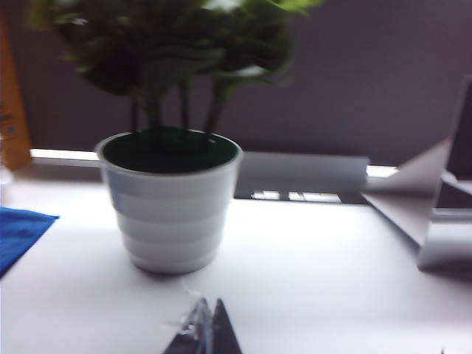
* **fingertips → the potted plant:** 230 mm
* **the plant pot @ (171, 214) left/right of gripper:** left
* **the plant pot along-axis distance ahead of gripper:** 212 mm
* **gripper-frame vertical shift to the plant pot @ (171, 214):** down: 116 mm
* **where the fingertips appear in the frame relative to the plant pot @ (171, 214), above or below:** below
